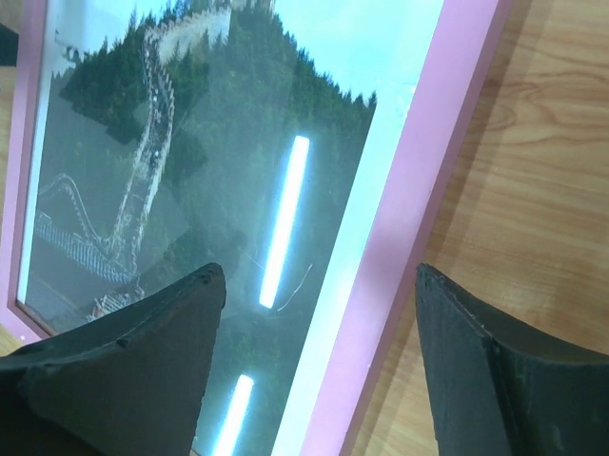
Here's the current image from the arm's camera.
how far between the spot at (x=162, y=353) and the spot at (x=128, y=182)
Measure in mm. 205
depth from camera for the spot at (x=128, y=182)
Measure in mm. 277
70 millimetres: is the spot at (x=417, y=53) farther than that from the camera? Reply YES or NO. YES.
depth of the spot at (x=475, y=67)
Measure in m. 0.149
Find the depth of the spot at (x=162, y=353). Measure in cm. 10.0
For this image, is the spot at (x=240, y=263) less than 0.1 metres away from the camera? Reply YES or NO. NO.
